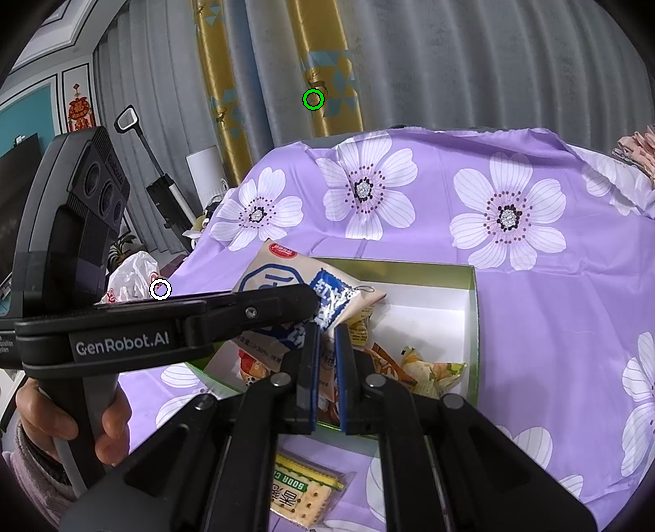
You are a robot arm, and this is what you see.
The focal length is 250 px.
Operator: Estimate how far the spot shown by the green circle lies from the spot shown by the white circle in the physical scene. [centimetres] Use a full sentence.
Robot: The distance separating the spot shown by the white circle and the spot shown by the green circle is roughly 84.0 centimeters.
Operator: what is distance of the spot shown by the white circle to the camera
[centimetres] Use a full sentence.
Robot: The image puts the spot shown by the white circle at a depth of 47.3 centimeters.
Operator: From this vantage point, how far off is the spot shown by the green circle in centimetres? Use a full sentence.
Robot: In camera coordinates, the spot shown by the green circle has a depth of 81.4 centimeters.
